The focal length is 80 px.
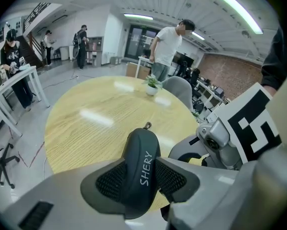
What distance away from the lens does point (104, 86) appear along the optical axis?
31.2 cm

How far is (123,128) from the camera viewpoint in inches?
7.54

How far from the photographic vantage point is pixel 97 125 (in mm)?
173

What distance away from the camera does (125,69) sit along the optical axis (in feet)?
11.092

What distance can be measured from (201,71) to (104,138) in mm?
5498

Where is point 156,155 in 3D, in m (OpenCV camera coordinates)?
(0.021, 0.065, 0.111)

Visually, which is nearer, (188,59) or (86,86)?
(86,86)

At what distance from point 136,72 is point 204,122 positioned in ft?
8.123

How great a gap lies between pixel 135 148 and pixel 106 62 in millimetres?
4556

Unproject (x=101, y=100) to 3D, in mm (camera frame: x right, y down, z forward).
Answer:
(-144, -52, 242)

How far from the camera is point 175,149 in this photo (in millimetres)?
109

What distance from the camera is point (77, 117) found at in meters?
0.170

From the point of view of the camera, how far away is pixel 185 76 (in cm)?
294.1

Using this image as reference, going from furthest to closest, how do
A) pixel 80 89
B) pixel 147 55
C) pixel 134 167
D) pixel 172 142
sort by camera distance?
pixel 147 55 → pixel 80 89 → pixel 172 142 → pixel 134 167

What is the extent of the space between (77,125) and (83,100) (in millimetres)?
108

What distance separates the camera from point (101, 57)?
2.765 meters

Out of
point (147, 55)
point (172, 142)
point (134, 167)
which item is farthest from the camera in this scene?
point (147, 55)

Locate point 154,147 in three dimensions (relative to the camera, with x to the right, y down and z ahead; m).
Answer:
(0.017, 0.050, 0.110)

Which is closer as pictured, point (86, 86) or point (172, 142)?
point (172, 142)

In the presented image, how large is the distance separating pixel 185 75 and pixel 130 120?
147.44 inches

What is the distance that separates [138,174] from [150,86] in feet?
1.060

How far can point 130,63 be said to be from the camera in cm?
212.2
